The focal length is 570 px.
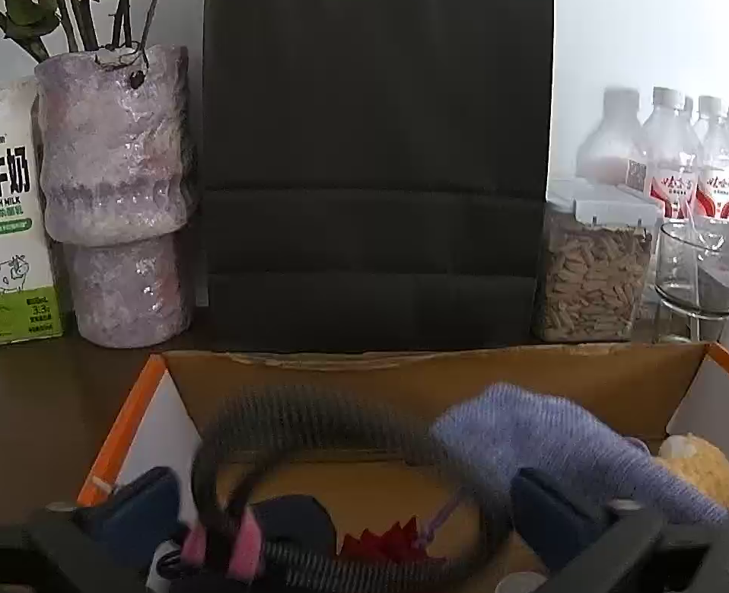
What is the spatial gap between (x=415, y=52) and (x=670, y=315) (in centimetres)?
30.0

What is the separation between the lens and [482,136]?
15.59 inches

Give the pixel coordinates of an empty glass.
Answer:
(697,275)

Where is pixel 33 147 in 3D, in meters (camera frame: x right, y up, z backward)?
(-0.271, 0.128, -0.401)

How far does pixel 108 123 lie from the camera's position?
0.369 meters

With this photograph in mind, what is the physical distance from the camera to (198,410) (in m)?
0.296

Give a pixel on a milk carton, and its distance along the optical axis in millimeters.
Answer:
(4, 213), 409 millimeters

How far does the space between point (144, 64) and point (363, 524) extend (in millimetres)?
338

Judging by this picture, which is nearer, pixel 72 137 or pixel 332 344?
pixel 72 137

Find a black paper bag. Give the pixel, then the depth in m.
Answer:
(377, 144), 0.402 m

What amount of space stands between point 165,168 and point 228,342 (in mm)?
147

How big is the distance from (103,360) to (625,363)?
38.4 cm

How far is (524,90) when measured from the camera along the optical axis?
14.95 inches

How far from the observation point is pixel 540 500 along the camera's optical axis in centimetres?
11.4

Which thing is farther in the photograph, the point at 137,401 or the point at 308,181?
the point at 308,181

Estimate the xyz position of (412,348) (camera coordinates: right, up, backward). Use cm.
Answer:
(3.8, -4.1, -45.1)

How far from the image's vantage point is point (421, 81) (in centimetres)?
38.6

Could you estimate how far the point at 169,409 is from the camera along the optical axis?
0.885ft

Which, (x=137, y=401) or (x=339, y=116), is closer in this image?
(x=137, y=401)

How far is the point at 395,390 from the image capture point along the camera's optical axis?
11.82 inches
